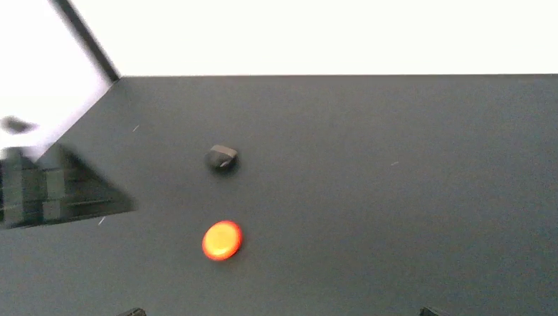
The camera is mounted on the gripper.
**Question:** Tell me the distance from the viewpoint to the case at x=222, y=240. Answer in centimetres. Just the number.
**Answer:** 40.1

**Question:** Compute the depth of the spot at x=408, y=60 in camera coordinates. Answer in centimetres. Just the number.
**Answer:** 58.9

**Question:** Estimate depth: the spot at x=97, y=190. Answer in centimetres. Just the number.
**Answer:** 31.0

